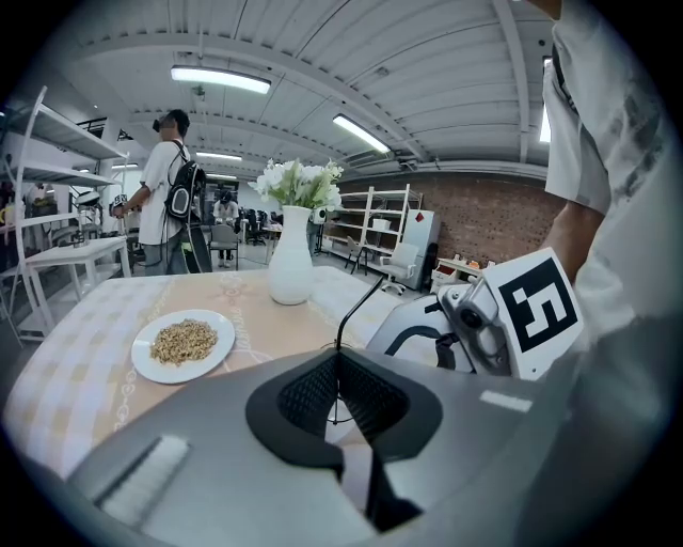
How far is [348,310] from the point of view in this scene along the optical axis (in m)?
0.354

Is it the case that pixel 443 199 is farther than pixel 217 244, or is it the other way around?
pixel 443 199

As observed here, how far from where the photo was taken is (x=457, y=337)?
113 millimetres

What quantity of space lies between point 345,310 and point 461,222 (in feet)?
11.812

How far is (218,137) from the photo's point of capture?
2.786 meters

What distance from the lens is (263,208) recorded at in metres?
5.011

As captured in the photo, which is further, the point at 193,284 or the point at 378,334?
the point at 193,284

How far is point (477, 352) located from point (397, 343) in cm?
7.0

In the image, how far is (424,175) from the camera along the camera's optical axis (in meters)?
3.225

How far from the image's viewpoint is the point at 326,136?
3.039m

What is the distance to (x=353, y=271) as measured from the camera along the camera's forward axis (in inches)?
145.18

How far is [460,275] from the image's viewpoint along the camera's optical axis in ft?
7.868

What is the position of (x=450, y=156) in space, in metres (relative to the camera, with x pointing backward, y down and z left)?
(-2.660, -2.483, -2.527)

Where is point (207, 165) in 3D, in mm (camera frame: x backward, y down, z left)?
(-3996, -3532, 4365)

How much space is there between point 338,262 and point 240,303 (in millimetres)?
4035

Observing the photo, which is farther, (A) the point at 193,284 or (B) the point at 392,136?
(B) the point at 392,136

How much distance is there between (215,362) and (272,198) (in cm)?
29.5

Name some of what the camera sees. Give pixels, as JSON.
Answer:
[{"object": "glasses", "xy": [339, 332]}]
